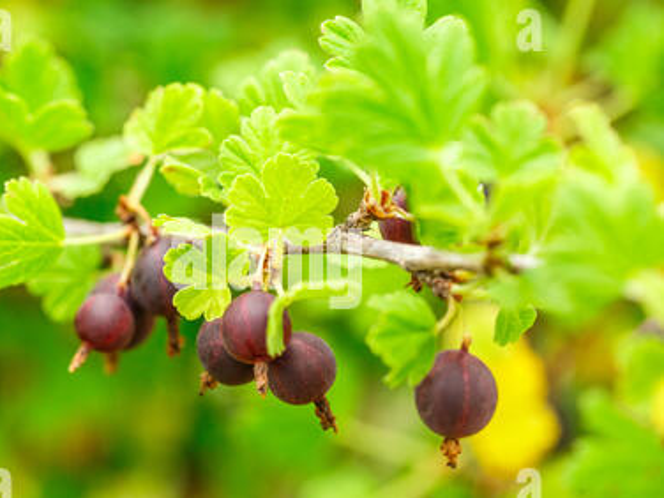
**Quick question, how long is the leaf petiole @ (98,239) (metres)? Format: JSON**
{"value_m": 0.014}

**The dark red gooseberry @ (456,398) — real length (metres)? Format: JSON**
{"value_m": 0.022}

**Could you tell me the width of the dark red gooseberry @ (456,398) (metres)? Format: JSON**
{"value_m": 0.015}

**What depth would a depth sensor at the camera report for the leaf petiole @ (98,239) (metres)? Format: JSON**
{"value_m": 0.240}

